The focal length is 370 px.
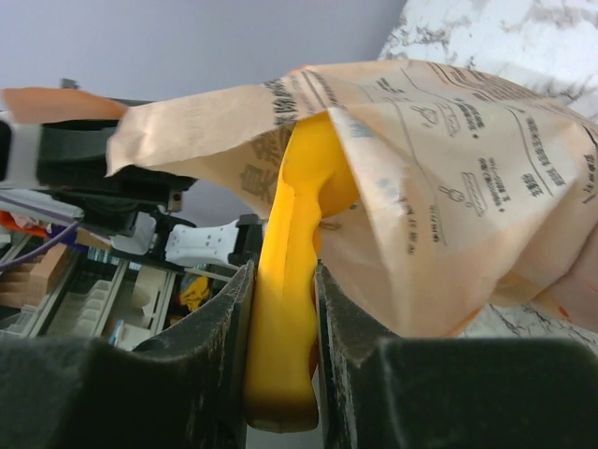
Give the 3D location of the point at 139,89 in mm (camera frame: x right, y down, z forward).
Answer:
(-279, -236, 627)

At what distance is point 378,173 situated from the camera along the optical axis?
6.67 inches

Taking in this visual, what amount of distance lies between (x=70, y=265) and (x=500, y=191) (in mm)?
2754

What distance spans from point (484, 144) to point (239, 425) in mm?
167

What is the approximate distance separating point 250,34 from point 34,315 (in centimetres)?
219.1

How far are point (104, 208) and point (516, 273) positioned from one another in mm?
328

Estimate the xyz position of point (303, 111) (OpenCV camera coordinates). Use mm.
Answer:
(1, -62, 197)

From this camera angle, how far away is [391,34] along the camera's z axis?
57.9cm

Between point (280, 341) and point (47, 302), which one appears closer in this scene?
point (280, 341)

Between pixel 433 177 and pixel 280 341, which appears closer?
pixel 280 341

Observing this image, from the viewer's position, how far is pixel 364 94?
0.687 feet

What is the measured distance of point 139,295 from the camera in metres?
2.512

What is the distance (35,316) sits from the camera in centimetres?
204.2

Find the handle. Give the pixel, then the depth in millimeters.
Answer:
(290, 309), 120 millimeters

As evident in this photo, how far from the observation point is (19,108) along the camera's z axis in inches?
6.72

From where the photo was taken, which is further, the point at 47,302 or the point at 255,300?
the point at 47,302

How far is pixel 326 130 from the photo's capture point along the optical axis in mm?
195

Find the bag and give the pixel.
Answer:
[448,187]

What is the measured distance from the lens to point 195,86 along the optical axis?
0.637m
